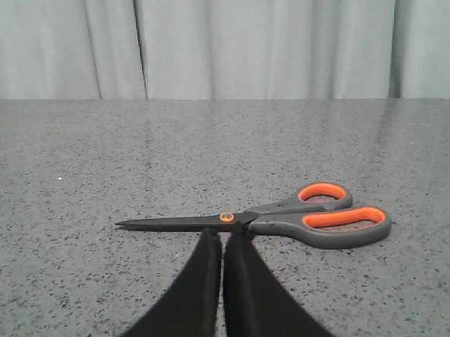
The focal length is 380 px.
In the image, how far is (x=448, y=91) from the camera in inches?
24.58

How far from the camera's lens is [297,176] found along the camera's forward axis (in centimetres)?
36.6

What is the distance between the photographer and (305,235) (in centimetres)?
26.8

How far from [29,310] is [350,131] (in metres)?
0.395

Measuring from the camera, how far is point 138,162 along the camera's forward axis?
0.389 m

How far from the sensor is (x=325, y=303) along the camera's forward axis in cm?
22.1

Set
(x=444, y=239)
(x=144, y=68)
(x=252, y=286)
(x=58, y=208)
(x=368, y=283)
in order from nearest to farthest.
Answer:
(x=252, y=286) → (x=368, y=283) → (x=444, y=239) → (x=58, y=208) → (x=144, y=68)

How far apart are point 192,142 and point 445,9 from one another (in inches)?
17.56

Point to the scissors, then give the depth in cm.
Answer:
(285, 218), 28.1 cm

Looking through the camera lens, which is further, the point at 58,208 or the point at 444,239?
the point at 58,208

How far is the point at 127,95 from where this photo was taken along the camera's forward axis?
0.590m

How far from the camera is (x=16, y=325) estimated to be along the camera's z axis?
0.205m

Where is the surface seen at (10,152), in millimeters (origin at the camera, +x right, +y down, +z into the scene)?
(-231, -18, 411)

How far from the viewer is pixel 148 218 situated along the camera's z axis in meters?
0.297

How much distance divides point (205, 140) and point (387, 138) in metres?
0.220

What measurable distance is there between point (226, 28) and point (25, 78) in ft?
1.031

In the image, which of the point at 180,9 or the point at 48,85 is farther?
the point at 48,85

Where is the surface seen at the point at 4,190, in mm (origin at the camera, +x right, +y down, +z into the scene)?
(-194, 19, 336)
